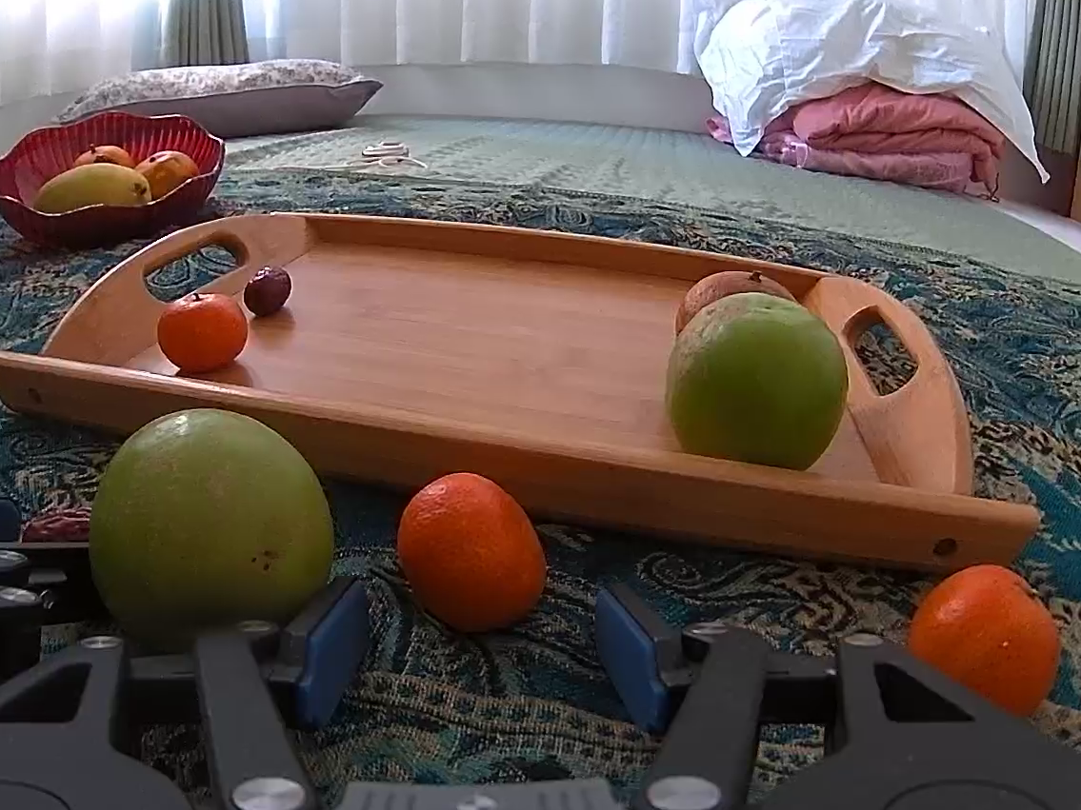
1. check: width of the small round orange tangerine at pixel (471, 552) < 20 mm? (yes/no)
No
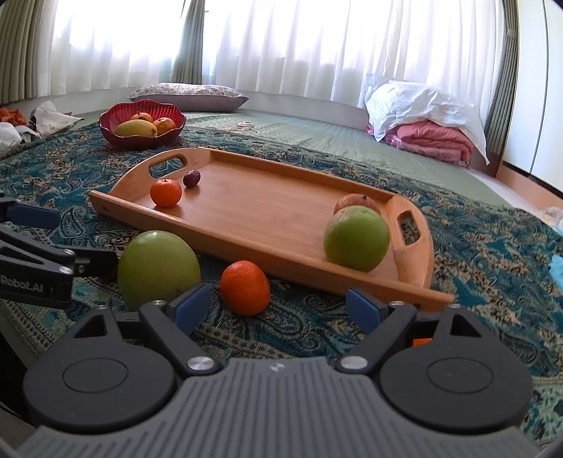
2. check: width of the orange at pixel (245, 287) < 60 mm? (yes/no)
Yes
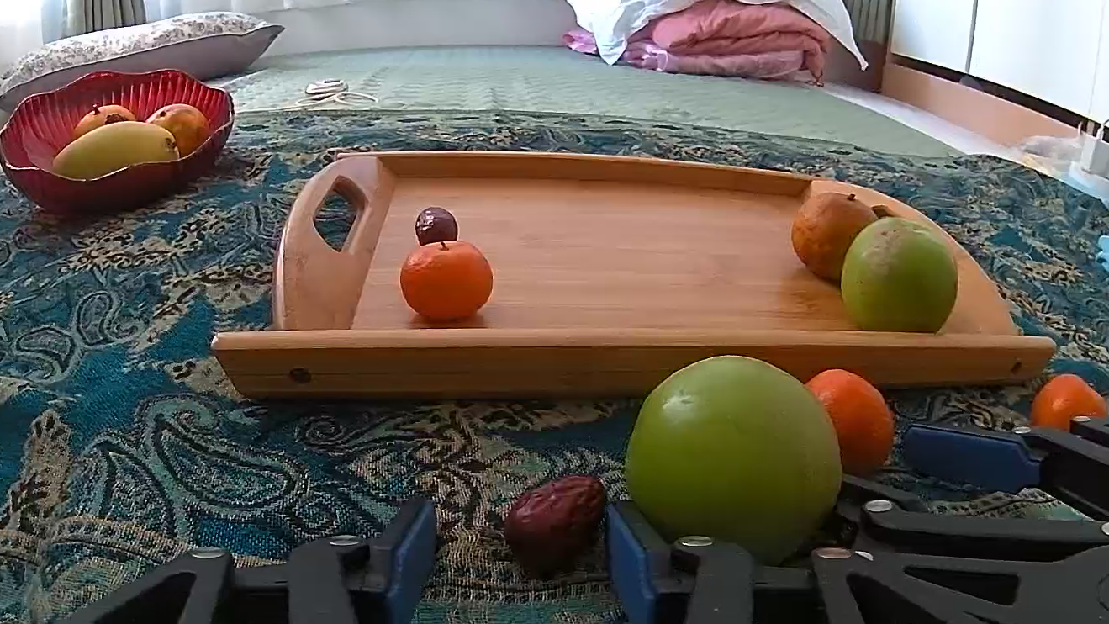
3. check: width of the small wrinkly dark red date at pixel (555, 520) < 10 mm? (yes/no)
No
